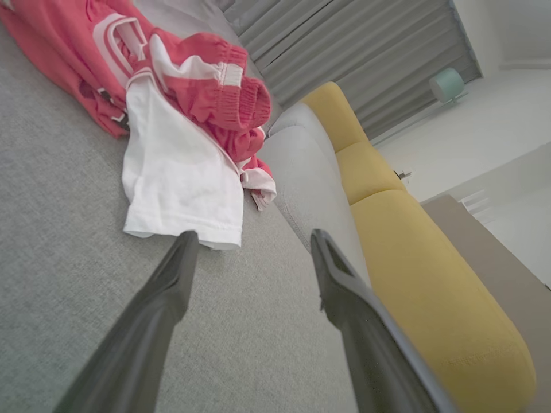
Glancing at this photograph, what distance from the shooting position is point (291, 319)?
29.0 cm

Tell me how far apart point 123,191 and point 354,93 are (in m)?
3.799

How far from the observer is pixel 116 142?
0.208m

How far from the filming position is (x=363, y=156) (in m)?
2.395

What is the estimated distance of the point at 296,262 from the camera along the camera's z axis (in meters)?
0.393

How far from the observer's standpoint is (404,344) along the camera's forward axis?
0.062m

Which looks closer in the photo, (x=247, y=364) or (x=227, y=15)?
(x=247, y=364)

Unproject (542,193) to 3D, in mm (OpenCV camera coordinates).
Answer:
(1666, -85, 1809)

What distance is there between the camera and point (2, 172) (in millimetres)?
131

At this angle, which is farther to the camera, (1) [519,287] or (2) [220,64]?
(1) [519,287]

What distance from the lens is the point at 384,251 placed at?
123.5 cm

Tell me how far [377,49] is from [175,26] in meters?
2.563

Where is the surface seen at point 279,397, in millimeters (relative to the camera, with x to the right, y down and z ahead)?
(3, 151, 213)

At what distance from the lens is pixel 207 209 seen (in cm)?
21.7

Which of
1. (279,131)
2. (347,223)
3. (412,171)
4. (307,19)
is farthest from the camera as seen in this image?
(307,19)

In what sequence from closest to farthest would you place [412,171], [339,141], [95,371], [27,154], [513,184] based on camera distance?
[95,371] → [27,154] → [513,184] → [412,171] → [339,141]

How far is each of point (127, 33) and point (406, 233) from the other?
128.0 centimetres

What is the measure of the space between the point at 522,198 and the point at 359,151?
3.904 ft

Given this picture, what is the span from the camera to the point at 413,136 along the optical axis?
119.38 inches

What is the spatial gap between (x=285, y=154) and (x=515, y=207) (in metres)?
1.704

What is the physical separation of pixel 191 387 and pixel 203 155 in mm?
167

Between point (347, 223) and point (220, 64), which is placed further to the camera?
point (347, 223)

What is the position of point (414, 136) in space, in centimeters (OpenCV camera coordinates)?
(143.2, -72.7, 301.4)
